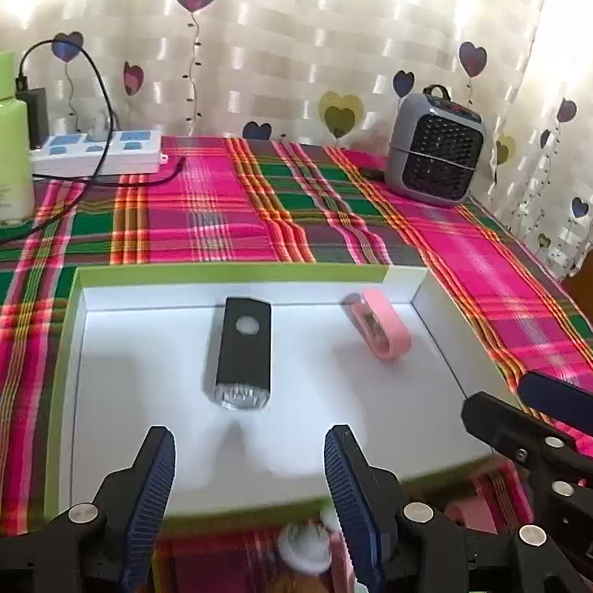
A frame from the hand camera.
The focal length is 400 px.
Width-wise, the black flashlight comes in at 0.03 meters.
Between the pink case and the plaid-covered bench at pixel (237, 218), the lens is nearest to the pink case.
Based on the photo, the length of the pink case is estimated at 0.05 meters.
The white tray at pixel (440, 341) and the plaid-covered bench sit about 0.20 meters from each other.
